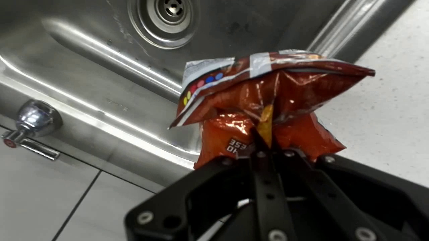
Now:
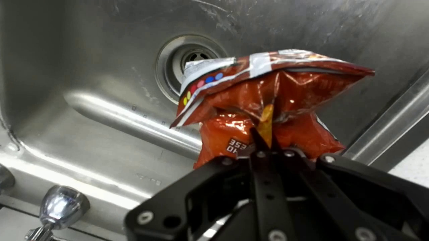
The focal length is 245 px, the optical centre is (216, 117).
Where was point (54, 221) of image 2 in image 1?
[28, 127]
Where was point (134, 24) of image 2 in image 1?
out of view
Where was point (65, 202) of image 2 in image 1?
[39, 114]
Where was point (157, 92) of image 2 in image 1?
[131, 29]
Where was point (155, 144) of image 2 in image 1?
[127, 78]
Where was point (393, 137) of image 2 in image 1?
hidden
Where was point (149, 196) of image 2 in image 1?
[116, 118]
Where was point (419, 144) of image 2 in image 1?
hidden
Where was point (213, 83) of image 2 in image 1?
moved
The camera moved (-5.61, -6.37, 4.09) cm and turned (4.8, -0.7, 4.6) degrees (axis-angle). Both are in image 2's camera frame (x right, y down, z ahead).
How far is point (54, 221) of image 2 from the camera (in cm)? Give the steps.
In image 1: (28, 127)
Lens distortion: small
Without the rotation = (28, 127) rotated by (-4.8, 0.7, -4.6) degrees = (33, 162)
Shift in y = 162 - 221 = -59 px
Pixels from centre = 162 - 117 = 45 px
Depth = (focal length * move down - pixels from centre * move ahead) / shift = (245 * (-6.37) - 45 * 4.09) / (-59) = (-1560.65 - 184.05) / (-59) = -1744.7 / (-59) = 29.6 cm
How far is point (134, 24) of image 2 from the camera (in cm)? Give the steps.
In image 1: out of view, so can't triangulate
Estimated depth: about 33.6 cm
